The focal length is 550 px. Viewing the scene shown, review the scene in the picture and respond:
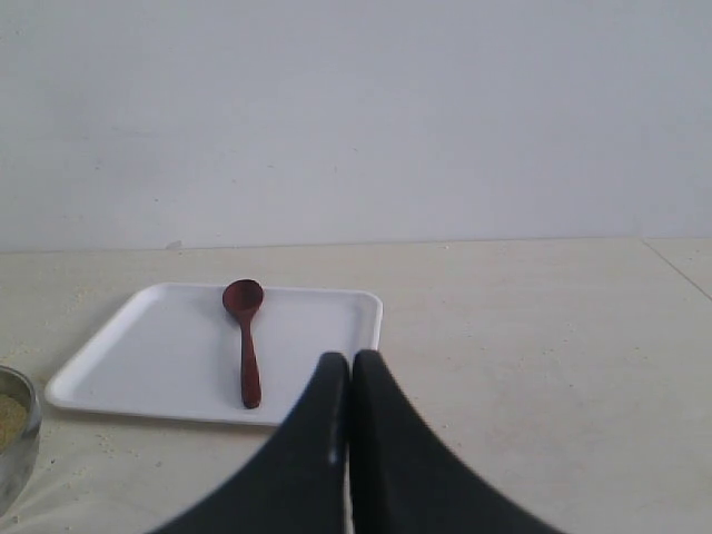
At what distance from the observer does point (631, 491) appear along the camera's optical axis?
1.169 feet

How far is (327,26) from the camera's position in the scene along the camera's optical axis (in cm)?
58.7

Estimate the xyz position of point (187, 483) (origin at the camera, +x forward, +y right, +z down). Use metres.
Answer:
(0.370, -0.111, 0.160)

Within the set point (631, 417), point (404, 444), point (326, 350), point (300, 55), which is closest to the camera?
point (404, 444)

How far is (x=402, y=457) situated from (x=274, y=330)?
18.17 inches

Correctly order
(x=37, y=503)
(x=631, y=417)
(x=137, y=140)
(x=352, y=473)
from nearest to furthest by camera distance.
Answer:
(x=352, y=473), (x=37, y=503), (x=631, y=417), (x=137, y=140)

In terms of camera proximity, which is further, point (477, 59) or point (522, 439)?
point (477, 59)

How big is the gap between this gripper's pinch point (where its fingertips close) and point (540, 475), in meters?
0.30

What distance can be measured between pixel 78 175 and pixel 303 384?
1.336ft

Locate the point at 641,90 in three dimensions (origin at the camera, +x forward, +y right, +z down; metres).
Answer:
(0.618, 0.321, -0.171)

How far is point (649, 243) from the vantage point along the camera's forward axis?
2.266ft

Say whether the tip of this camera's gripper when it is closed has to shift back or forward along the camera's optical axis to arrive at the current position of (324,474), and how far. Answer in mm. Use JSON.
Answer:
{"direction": "back", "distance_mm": 48}

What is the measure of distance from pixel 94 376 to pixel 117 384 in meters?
0.03

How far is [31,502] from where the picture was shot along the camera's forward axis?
14.11 inches

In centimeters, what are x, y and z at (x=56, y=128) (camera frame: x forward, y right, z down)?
(63.9, -34.3, -13.3)

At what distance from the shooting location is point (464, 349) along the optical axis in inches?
19.55

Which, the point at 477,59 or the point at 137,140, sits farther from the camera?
the point at 137,140

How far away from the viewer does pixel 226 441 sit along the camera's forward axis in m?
0.40

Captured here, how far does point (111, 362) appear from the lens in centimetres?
49.0

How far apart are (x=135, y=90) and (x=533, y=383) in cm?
51.3

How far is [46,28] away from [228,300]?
1.156 feet

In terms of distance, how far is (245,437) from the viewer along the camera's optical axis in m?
0.41

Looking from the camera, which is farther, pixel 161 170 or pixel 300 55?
pixel 161 170

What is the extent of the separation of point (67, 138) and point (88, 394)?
0.33m

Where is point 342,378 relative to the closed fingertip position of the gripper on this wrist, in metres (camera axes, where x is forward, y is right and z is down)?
(-0.019, -0.002, -0.007)

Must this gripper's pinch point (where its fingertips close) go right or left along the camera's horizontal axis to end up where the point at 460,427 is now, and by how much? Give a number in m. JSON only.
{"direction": "right", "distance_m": 0.080}

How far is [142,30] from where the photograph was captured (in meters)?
0.59
